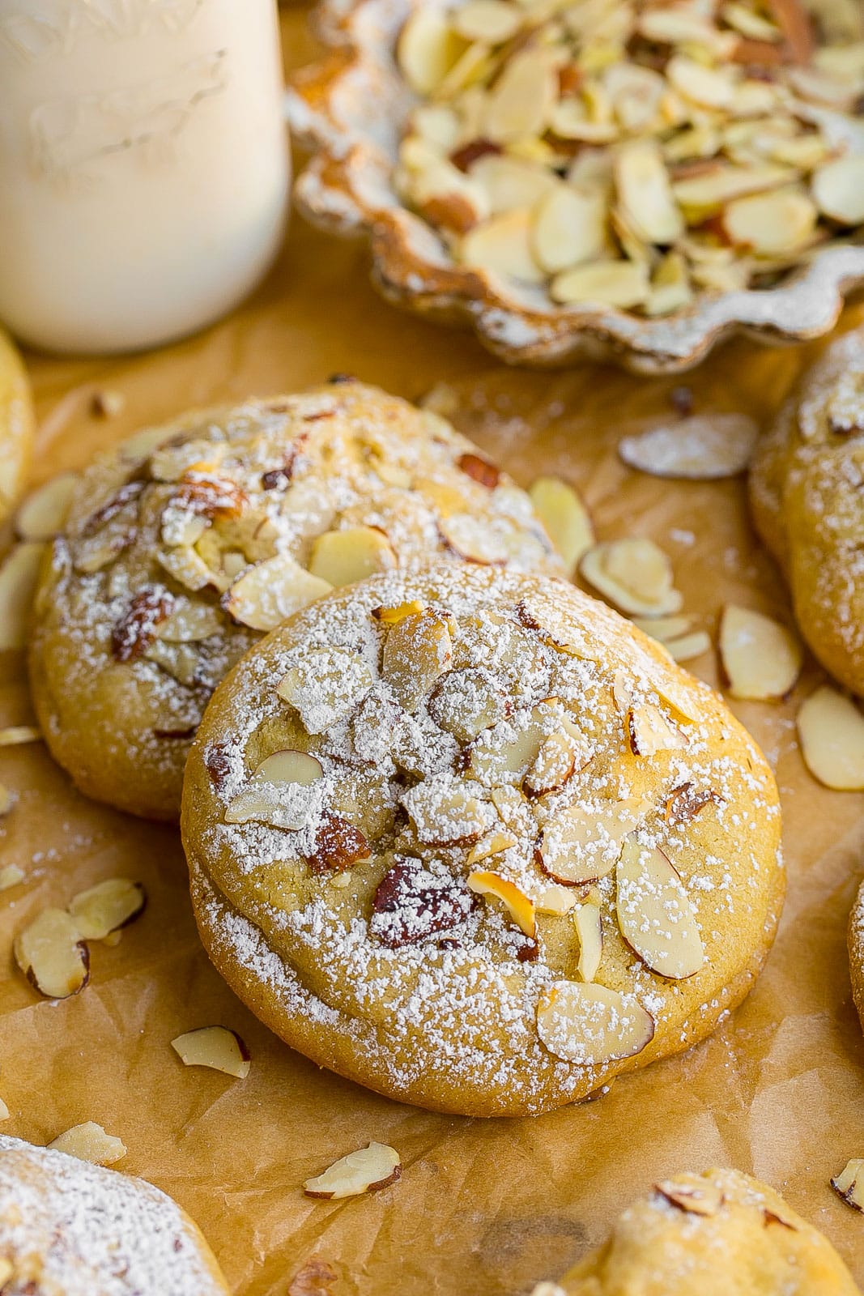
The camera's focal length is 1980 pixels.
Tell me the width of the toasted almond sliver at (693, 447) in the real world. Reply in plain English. A gripper closing on the toasted almond sliver at (693, 447) needs an opening of about 1.1 cm.
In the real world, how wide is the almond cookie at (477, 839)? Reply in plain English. A grasp on the almond cookie at (477, 839) requires a jaw opening of about 7.7 cm.
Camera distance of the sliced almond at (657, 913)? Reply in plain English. From the lens, the sliced almond at (657, 913) is about 25.1 cm away.
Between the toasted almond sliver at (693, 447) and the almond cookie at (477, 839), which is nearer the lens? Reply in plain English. Of the almond cookie at (477, 839) and the toasted almond sliver at (693, 447), the lower depth value goes to the almond cookie.
